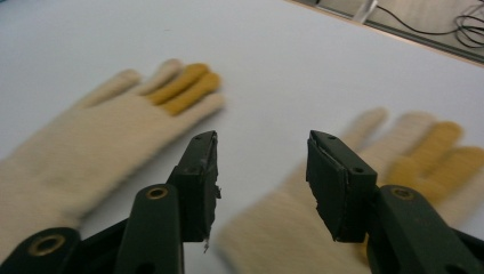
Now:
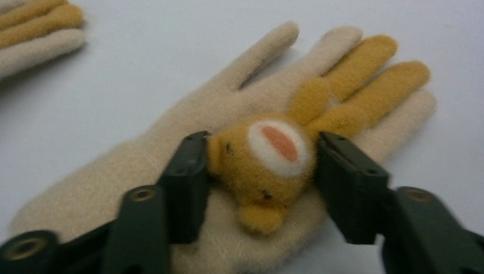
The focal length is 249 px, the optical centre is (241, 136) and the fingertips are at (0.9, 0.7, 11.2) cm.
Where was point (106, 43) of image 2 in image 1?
[238, 104]
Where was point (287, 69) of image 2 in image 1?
[379, 145]
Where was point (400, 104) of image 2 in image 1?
[466, 182]
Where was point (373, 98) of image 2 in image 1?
[447, 176]
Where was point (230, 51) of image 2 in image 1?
[330, 121]
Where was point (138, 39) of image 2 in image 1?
[261, 103]
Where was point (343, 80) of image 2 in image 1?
[424, 159]
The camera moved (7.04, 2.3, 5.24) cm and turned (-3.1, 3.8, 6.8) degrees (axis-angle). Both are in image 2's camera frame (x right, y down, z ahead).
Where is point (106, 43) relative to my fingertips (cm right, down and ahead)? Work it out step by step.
Same point in image 1: (238, 104)
Lens distortion: small
With the camera's turn undone = (238, 104) rotated by (3.1, -3.8, -6.8) degrees = (217, 92)
Parallax in x = 217 - 106 = 111 px
Pixels from centre = 217 - 241 = -24 px
Depth = (focal length · move right - pixels from centre · move ahead) / parallax = (249 · 7.04 - (-24) · 5.24) / 111 = (1752.96 - (-125.76)) / 111 = 1878.72 / 111 = 16.9 cm
Right of the camera = (x - centre x) · depth / focal length = (106 - 241) · 16.9 / 249 = -9.2 cm
Down from the camera = (y - centre y) · depth / focal length = (43 - 136) · 16.9 / 249 = -6.3 cm
Offset = (right, down, depth) - fingertips = (-9.2, -6.3, 16.9) - (0.9, 0.7, 11.2) = (-10.1, -7.0, 5.7) cm
Between the fingers? no
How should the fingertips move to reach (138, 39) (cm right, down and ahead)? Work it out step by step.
Same point in image 1: (261, 103)
Lens distortion: small
With the camera's turn undone = (261, 103) rotated by (3.1, -3.8, -6.8) degrees = (240, 88)
Parallax in x = 240 - 138 = 102 px
Pixels from centre = 240 - 241 = -1 px
Depth = (focal length · move right - pixels from centre · move ahead) / parallax = (249 · 7.04 - (-1) · 5.24) / 102 = (1752.96 - (-5.24)) / 102 = 1758.2 / 102 = 17.2 cm
Right of the camera = (x - centre x) · depth / focal length = (138 - 241) · 17.2 / 249 = -7.1 cm
Down from the camera = (y - centre y) · depth / focal length = (39 - 136) · 17.2 / 249 = -6.7 cm
Offset = (right, down, depth) - fingertips = (-7.1, -6.7, 17.2) - (0.9, 0.7, 11.2) = (-8.0, -7.4, 6.0) cm
Between the fingers? no
